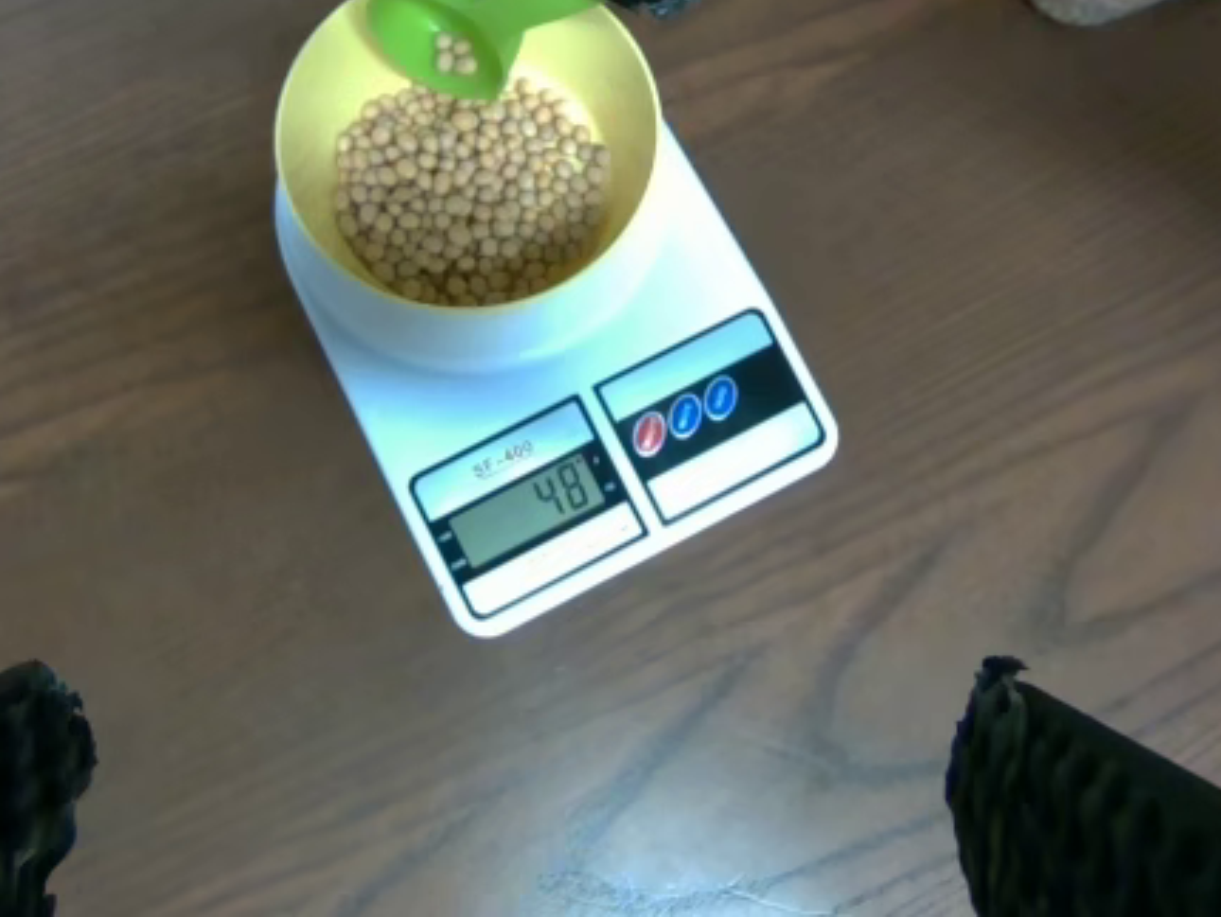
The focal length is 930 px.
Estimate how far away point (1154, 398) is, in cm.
34.7
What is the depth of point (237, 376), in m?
0.35
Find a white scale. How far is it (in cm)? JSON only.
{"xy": [566, 461], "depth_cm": 32.4}
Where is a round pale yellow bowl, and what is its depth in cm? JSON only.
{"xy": [580, 55], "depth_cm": 31.0}
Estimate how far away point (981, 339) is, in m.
0.35
